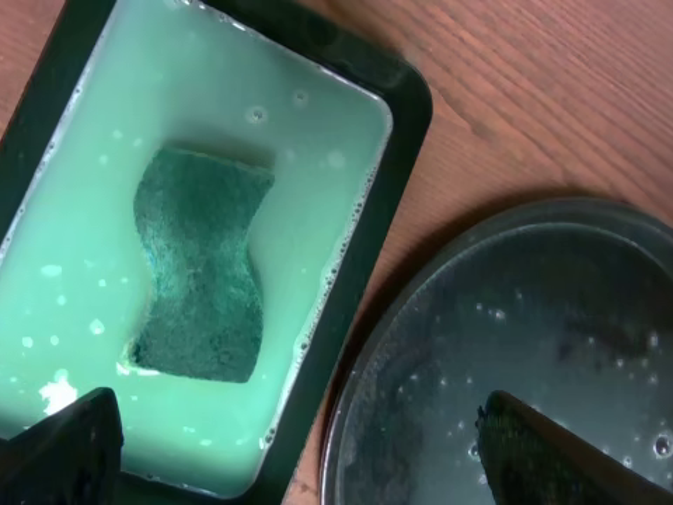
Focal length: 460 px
Relative to my fingertips, how far to the side is the dark green sponge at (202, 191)? Round it.
2 inches left

What is the remaining forward travel for the fingers to reach the dark green sponge? Round it.
6 inches

